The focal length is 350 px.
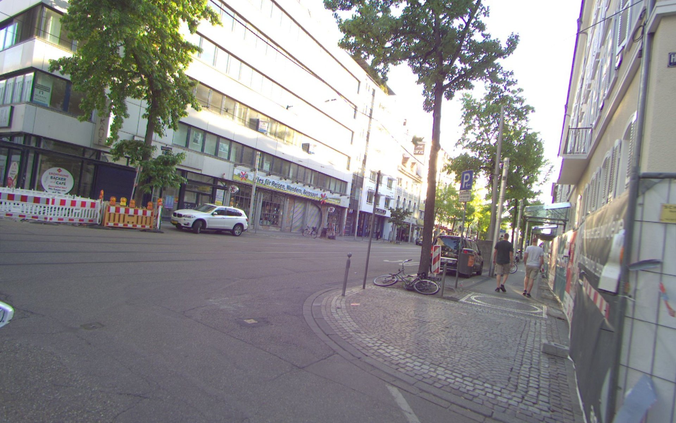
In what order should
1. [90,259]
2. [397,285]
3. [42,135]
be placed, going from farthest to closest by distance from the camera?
[42,135], [397,285], [90,259]

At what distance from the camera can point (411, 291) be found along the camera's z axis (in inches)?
375

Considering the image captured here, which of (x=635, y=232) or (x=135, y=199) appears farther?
(x=135, y=199)

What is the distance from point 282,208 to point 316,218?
7.50 metres

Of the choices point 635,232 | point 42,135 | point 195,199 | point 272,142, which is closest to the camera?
point 635,232

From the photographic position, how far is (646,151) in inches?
197

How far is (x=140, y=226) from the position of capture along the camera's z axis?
16419 mm

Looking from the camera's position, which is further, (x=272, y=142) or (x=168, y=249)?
(x=272, y=142)

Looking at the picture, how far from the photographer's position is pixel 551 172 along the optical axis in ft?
180

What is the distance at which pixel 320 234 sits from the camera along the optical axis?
40404mm

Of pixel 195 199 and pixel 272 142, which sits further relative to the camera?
pixel 272 142

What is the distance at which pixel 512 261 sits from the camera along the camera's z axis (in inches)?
446

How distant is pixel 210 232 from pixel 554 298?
18.4 metres

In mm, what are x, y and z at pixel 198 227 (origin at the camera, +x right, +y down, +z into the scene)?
(-7923, 351, 19546)

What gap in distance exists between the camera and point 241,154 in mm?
33380

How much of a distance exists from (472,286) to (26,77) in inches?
906

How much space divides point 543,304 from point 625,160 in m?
4.68

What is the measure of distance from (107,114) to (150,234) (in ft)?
27.2

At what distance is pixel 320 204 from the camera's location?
3967cm

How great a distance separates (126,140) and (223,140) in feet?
25.8

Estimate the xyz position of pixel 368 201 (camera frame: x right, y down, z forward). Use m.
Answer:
(4.12, -2.69, 49.47)

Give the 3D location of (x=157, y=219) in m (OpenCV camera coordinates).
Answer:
(-9.07, -0.09, 17.35)

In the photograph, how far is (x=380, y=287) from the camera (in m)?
9.37
